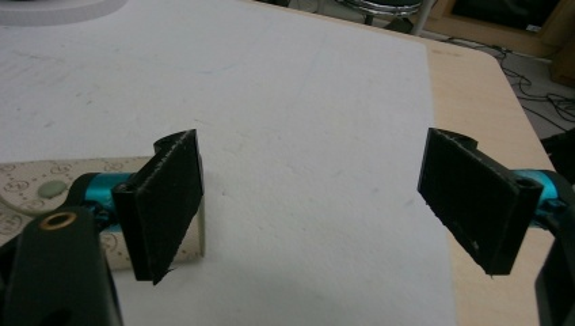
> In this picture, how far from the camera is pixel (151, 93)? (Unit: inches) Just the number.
9.5
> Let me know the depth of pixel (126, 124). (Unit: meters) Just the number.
0.213
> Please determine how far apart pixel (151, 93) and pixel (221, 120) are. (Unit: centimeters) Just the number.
6.8
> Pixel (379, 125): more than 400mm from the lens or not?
No
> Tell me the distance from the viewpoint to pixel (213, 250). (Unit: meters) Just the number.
0.152
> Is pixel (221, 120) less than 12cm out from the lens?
No
